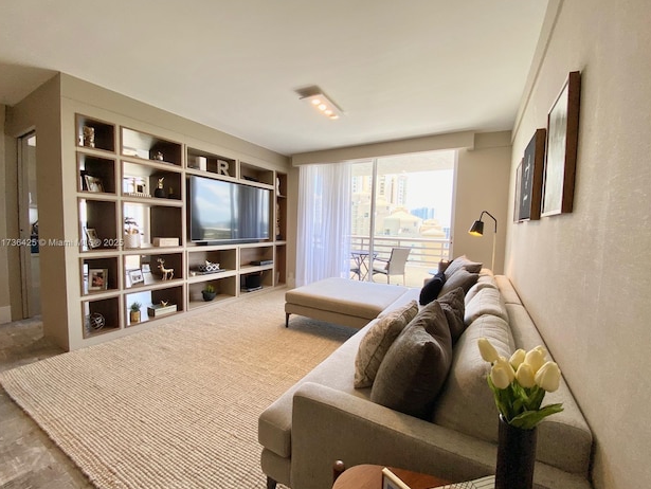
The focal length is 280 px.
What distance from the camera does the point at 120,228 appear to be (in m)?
2.76

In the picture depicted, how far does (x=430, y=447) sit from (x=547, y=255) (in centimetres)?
102

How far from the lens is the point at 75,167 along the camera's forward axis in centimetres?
244

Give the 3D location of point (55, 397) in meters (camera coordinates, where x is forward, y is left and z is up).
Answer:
(1.86, 1.78, -1.01)

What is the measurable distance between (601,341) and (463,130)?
341 centimetres

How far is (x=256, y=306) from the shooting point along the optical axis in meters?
3.90

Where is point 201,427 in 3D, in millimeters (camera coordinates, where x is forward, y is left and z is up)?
(1629, 717, -1058)

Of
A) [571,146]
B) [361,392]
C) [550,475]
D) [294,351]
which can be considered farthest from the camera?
[294,351]

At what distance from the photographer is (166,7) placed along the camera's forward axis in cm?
160

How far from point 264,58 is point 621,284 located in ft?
7.65

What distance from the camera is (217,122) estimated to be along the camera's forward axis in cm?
344

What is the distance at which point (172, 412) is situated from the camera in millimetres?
1749

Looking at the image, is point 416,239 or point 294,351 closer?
point 294,351

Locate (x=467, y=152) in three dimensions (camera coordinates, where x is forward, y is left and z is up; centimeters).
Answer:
(365, -186, 120)

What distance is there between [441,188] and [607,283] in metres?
4.24

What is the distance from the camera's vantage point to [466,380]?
0.88 meters

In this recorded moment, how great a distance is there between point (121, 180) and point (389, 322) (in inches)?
115

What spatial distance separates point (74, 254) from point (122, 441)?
5.74ft

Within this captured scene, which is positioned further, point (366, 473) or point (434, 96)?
point (434, 96)

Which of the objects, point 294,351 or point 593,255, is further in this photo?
point 294,351

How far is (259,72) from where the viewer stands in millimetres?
2256

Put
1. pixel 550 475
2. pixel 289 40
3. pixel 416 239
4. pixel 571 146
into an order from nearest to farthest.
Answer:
pixel 550 475 < pixel 571 146 < pixel 289 40 < pixel 416 239

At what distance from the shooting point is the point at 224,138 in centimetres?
381
